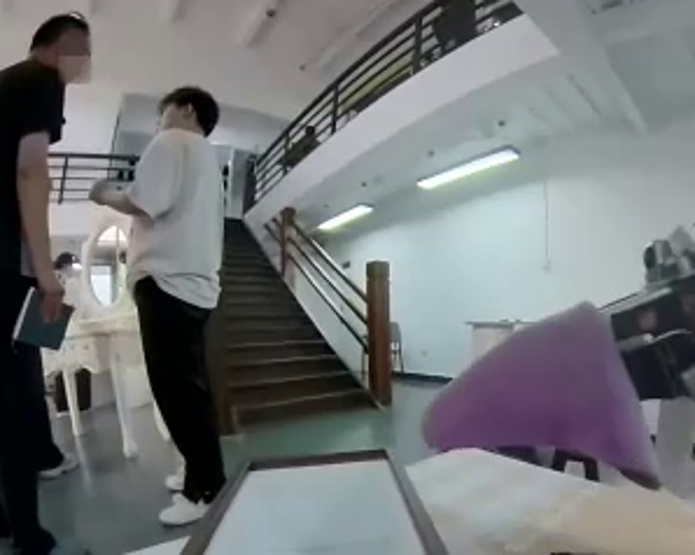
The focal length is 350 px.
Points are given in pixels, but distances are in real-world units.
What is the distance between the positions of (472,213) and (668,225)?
203.4cm

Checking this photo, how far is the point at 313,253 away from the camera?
4383mm

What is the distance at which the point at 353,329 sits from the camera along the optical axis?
3.440m

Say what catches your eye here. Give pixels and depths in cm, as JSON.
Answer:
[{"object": "box", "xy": [311, 525], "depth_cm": 16.5}]

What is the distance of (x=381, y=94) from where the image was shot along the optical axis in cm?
352.7

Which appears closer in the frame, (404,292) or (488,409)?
(488,409)

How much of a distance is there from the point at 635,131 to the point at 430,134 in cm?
177.6

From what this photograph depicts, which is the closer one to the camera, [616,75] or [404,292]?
[616,75]

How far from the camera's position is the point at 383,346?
3022mm

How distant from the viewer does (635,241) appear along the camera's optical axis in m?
2.322

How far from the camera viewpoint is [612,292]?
2.434m

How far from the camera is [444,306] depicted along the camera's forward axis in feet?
13.230

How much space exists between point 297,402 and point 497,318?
2.124m

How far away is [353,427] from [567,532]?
222.8cm

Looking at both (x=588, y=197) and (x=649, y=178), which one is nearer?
(x=649, y=178)

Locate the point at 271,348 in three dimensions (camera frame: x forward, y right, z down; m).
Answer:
(3.327, -0.709, 0.628)

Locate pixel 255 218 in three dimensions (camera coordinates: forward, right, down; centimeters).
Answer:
(590.3, -143.2, -93.9)

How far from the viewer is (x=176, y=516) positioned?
3.648 ft
